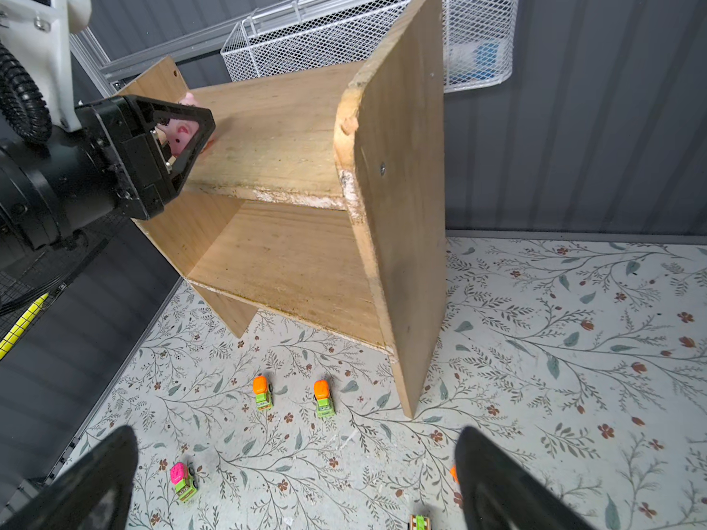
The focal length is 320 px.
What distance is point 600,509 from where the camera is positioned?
445 millimetres

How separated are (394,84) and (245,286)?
1.169 feet

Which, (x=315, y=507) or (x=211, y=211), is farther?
(x=211, y=211)

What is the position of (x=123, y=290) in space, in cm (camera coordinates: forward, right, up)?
(75.7, -61.1, -6.5)

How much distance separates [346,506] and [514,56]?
0.659 m

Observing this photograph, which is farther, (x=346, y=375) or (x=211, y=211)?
(x=346, y=375)

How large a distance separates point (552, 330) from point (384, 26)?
1.632 feet

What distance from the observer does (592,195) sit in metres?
0.649

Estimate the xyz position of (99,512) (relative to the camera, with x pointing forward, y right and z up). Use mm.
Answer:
(68, -61, -56)

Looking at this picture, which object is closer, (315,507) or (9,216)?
(9,216)

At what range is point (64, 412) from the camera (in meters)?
0.645

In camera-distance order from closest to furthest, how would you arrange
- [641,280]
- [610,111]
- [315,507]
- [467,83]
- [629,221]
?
1. [467,83]
2. [315,507]
3. [610,111]
4. [641,280]
5. [629,221]

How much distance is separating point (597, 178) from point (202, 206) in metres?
0.681

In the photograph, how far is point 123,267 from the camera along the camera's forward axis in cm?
75.2

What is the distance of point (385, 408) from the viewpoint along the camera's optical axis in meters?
0.551

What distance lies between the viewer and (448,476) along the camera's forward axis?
0.484 meters

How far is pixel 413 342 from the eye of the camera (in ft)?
1.428

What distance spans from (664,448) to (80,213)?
66.3 cm

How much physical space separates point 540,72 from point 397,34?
38.9 centimetres

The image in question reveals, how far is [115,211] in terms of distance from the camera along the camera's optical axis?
196 mm

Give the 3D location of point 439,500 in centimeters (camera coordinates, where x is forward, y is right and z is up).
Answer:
(46.8, 11.1, -30.0)

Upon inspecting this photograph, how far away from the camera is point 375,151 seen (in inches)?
8.79

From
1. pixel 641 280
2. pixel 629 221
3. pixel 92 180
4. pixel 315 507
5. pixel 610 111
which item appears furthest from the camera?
pixel 629 221
